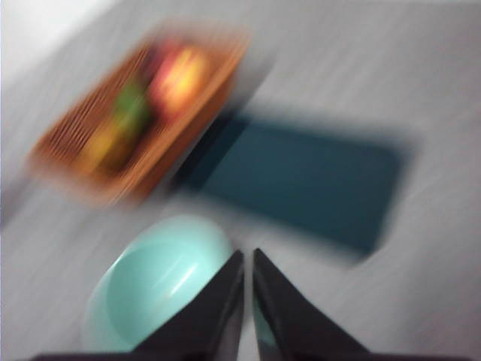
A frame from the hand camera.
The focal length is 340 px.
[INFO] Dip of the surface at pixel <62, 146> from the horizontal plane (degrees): 73
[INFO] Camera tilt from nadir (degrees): 40
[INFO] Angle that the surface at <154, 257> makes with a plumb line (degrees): 23
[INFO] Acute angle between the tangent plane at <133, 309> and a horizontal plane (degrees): 53
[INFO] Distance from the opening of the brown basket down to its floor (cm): 5.4
